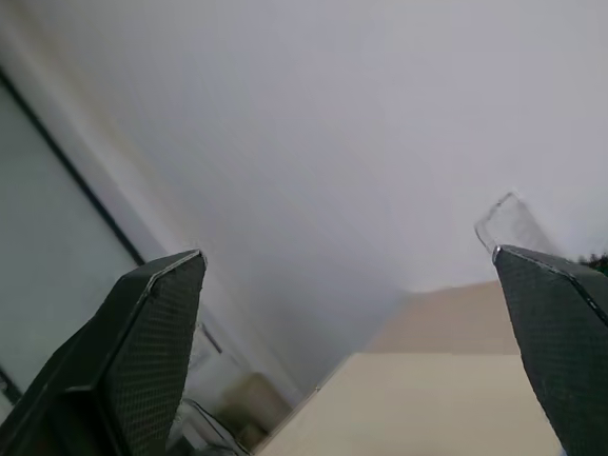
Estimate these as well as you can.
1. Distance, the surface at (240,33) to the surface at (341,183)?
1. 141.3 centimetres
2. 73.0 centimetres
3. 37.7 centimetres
3
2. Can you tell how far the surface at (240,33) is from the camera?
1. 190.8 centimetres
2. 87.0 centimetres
2
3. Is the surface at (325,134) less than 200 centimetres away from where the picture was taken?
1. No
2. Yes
2
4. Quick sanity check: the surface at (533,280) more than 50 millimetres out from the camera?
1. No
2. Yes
2
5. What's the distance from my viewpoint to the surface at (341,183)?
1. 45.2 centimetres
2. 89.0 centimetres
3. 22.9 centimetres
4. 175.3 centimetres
2
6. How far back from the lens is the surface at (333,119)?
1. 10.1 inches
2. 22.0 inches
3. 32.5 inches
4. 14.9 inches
3
